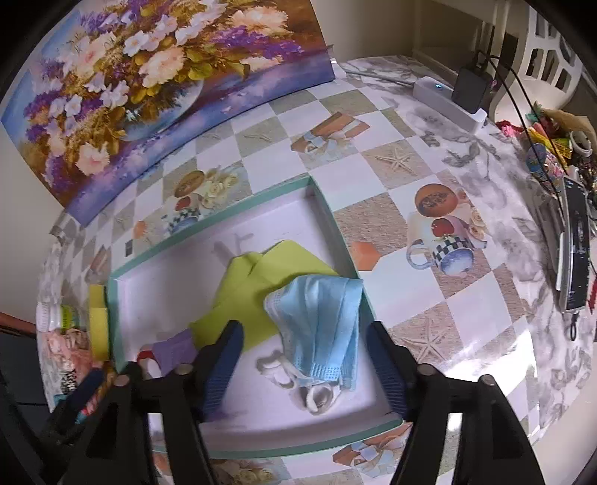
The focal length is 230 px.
Which is more close to camera, pixel 201,393 or the mask at 320,317? -> pixel 201,393
What's the z-distance of pixel 342,101 from the camera? -> 0.27 metres
hey which is further back, pixel 327,172 or pixel 159,385 -> pixel 327,172
Where along the depth axis is pixel 400,222, counting from the camera? -> 0.21 metres
Is the separation between pixel 286,438 and the camera under 0.08 metres? -> no
Along the viewing direction, how far away is pixel 333,404? -> 0.16 metres
dist the mask at 320,317 to pixel 286,438? -> 0.13 metres
